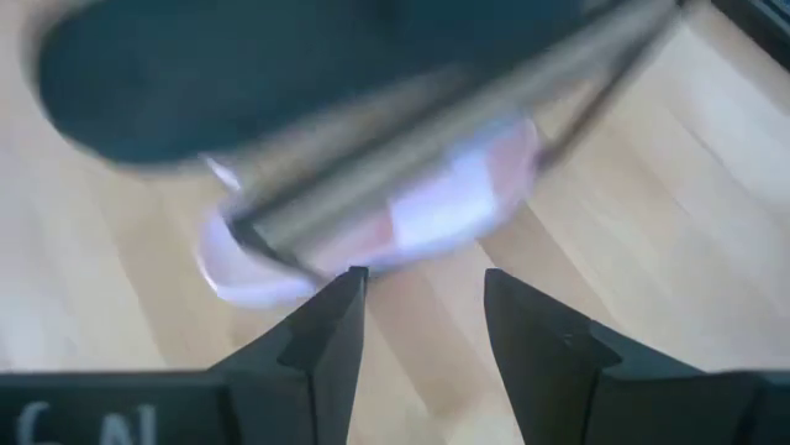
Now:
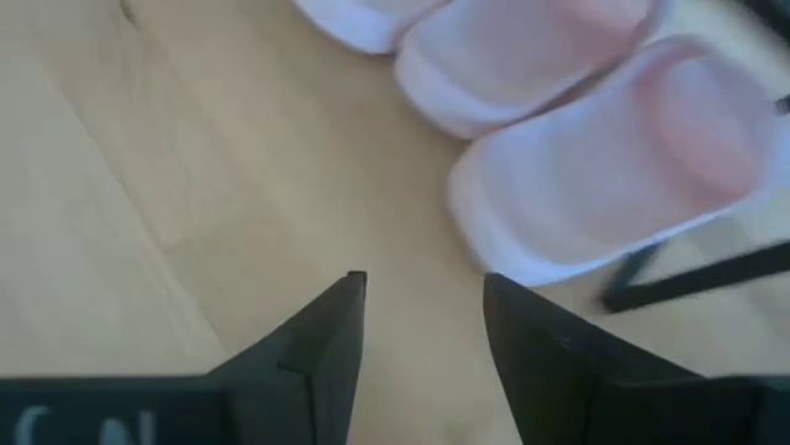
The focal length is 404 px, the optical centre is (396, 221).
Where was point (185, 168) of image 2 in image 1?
[133, 205]
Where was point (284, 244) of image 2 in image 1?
[175, 246]
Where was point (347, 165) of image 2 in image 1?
[218, 197]
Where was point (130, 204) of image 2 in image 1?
[107, 225]
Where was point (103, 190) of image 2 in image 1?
[96, 219]
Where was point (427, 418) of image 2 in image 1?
[230, 345]
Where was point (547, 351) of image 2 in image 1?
on the gripper
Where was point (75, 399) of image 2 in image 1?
on the gripper
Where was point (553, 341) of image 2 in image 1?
on the gripper
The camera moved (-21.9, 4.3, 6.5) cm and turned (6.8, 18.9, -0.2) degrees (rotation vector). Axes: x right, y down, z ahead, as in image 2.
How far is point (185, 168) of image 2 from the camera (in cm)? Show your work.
In image 1: (133, 205)
Lens distortion: small
With the camera's turn undone = (133, 205) rotated by (-6.8, -18.9, 0.2) degrees = (-122, 255)
Shift in x = -122 − 185 = -307 px
Pixels from centre = -122 − 396 = -518 px
Depth = (focal length × move right − pixels from centre × move ahead) ÷ shift = (404 × (-21.9) − (-518) × 6.5) ÷ (-307) = (-8847.6 − (-3367)) ÷ (-307) = -5480.6 ÷ (-307) = 17.9 cm
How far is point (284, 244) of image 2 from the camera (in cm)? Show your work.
In image 1: (175, 246)
Lens distortion: small
With the camera's turn undone = (175, 246) rotated by (-6.8, -18.9, 0.2) degrees = (-53, 309)
Shift in x = -53 − 284 = -337 px
Pixels from centre = -53 − 396 = -449 px
Depth = (focal length × move right − pixels from centre × move ahead) ÷ shift = (404 × (-21.9) − (-449) × 6.5) ÷ (-337) = (-8847.6 − (-2918.5)) ÷ (-337) = -5929.1 ÷ (-337) = 17.6 cm
